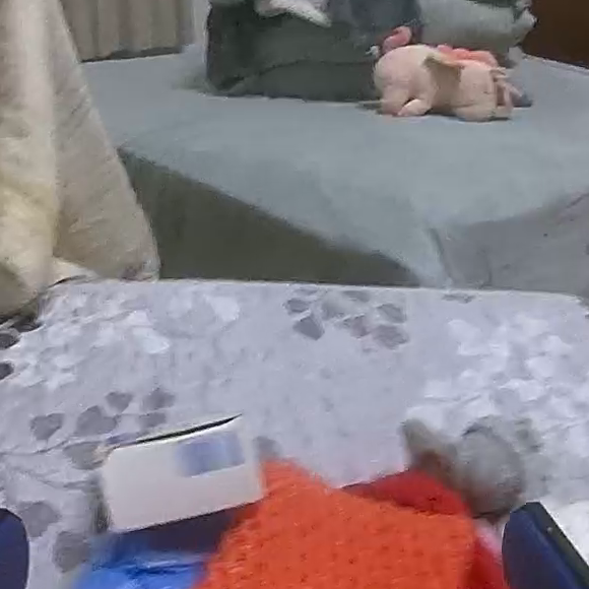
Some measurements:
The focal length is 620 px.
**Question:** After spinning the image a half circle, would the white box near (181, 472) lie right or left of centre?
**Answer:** Right.

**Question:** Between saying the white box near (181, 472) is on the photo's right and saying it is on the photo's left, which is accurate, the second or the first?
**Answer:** The second.

